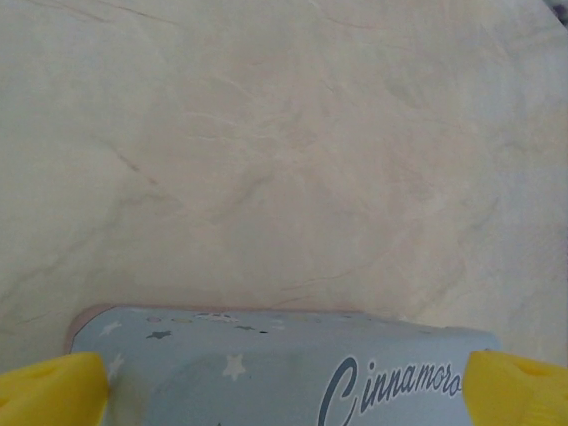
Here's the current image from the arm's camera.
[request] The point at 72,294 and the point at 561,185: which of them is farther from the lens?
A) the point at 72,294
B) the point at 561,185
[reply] B
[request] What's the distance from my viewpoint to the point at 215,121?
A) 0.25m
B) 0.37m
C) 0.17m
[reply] C
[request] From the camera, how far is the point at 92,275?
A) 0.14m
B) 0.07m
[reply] A
